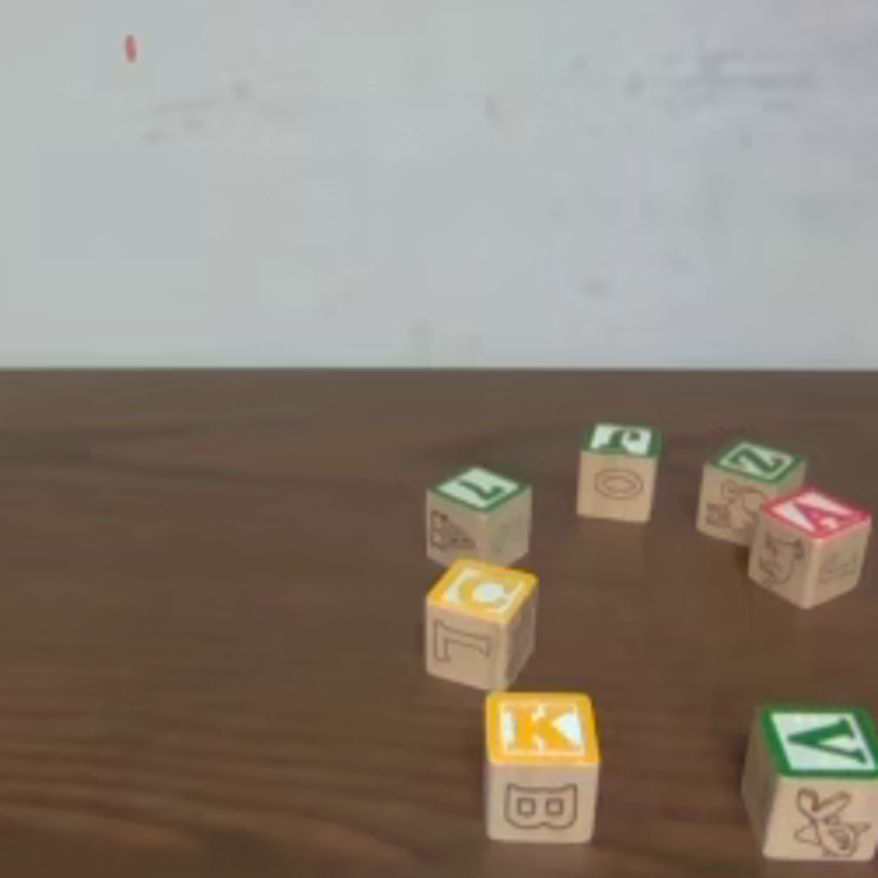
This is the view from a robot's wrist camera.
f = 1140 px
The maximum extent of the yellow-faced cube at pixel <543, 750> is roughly 1.6 in.
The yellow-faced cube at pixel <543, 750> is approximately 1.1 in in width.
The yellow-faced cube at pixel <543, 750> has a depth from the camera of 12.2 in.
